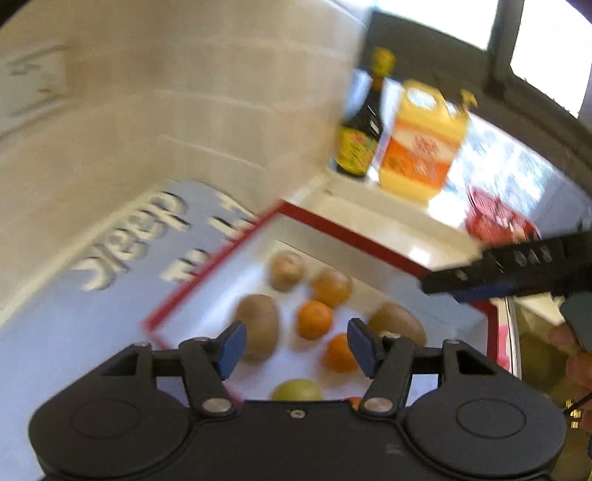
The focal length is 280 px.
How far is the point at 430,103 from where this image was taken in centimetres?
41.2

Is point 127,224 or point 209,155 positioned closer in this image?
point 127,224

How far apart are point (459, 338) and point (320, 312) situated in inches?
7.77

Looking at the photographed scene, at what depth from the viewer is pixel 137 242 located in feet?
1.039

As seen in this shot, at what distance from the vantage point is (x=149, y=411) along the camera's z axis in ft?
0.172

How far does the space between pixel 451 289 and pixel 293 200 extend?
1.029ft

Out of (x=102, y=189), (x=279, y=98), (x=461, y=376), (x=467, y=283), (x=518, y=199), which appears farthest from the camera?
(x=518, y=199)

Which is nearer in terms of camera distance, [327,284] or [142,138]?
[327,284]

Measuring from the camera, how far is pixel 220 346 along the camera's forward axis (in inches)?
4.01

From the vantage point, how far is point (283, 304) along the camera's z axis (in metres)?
0.309

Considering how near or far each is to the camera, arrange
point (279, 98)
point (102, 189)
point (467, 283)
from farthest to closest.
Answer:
1. point (102, 189)
2. point (279, 98)
3. point (467, 283)

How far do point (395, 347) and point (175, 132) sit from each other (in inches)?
15.53

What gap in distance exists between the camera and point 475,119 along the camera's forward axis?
41.4cm

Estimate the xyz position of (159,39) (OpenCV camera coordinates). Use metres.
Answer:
(-0.187, -0.298, 0.250)

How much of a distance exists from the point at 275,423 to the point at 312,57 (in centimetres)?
36.6

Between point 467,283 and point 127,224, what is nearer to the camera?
point 467,283

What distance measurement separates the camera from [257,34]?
21.9 cm

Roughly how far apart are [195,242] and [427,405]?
0.332 meters

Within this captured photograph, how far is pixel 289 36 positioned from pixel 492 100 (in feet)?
1.352

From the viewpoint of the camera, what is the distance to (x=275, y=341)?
24.1 cm

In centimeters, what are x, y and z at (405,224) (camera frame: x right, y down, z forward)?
(22.0, -6.9, 52.9)

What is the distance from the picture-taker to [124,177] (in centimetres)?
33.0

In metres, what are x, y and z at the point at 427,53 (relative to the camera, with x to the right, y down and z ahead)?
(0.245, -0.385, 0.368)
